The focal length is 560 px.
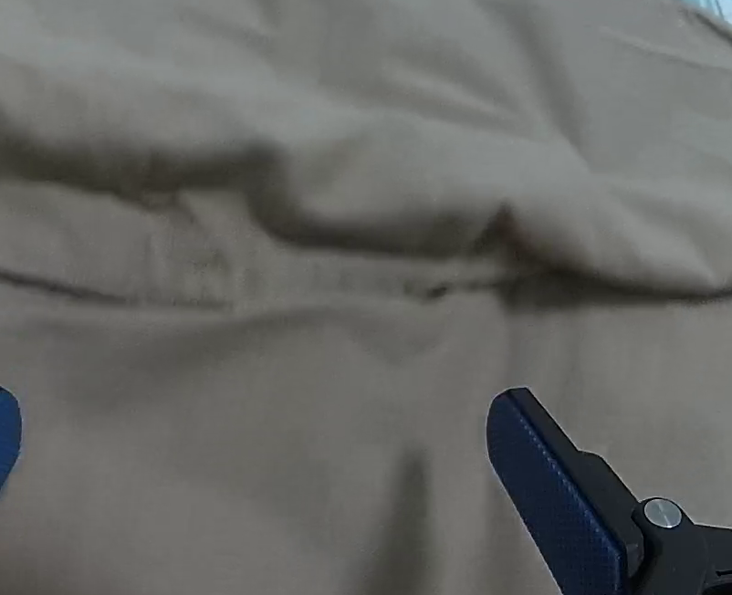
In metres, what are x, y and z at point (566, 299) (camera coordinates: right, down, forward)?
(0.060, 0.002, 0.161)

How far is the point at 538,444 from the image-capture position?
0.095m

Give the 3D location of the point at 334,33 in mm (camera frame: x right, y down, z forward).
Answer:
(-9, -93, 184)

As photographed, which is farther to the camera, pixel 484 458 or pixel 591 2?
pixel 591 2

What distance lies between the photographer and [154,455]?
0.107 meters

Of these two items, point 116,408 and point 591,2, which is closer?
point 116,408

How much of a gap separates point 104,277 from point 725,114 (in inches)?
12.12

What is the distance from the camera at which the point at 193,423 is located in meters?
0.112

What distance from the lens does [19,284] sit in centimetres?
11.4

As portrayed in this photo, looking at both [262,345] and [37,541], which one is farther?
[262,345]

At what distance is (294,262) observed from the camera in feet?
0.440

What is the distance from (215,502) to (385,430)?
4.0 centimetres

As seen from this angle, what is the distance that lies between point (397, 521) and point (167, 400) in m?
0.056

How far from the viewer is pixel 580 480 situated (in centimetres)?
8.3

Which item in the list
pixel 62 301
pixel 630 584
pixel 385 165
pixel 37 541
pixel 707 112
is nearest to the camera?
pixel 630 584

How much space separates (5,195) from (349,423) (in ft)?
0.320

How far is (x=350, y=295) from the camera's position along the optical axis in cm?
13.6

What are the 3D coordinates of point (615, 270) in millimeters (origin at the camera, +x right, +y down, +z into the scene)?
(76, -6, 160)

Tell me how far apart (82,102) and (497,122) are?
13.7cm

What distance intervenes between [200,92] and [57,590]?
0.119m

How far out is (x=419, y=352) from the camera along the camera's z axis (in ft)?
0.448

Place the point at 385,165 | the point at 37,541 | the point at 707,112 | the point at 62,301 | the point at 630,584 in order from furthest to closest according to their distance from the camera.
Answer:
the point at 707,112 > the point at 385,165 > the point at 62,301 > the point at 37,541 > the point at 630,584

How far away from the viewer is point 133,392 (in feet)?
0.363
